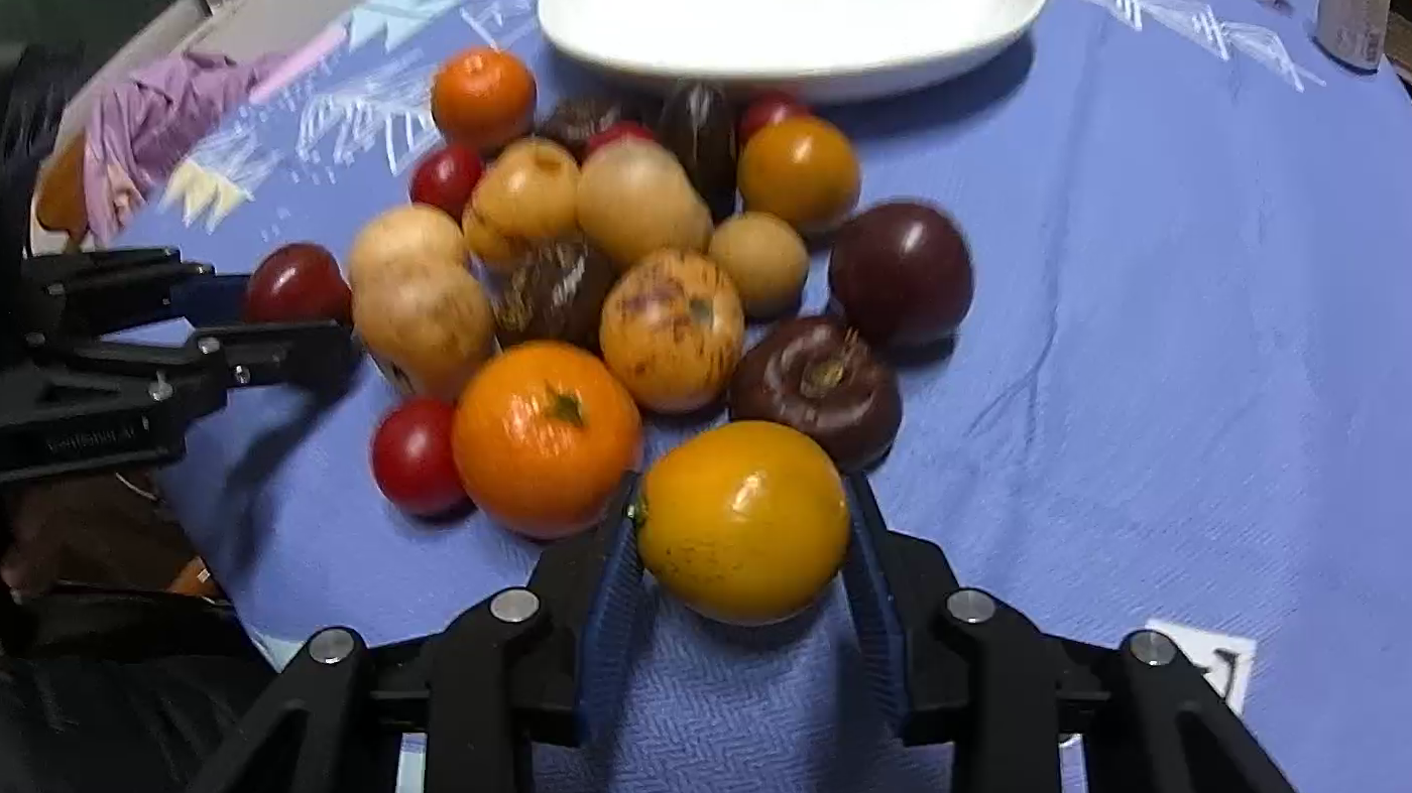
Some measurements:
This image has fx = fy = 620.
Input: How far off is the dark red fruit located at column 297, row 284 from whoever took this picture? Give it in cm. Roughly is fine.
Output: 16
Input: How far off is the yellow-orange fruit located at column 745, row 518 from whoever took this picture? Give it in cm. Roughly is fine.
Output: 9
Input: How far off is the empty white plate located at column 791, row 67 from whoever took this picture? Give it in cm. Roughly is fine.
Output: 20
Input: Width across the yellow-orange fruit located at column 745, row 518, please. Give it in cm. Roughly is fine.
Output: 4
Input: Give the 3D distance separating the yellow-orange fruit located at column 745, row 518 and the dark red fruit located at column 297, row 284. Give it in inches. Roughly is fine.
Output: 6
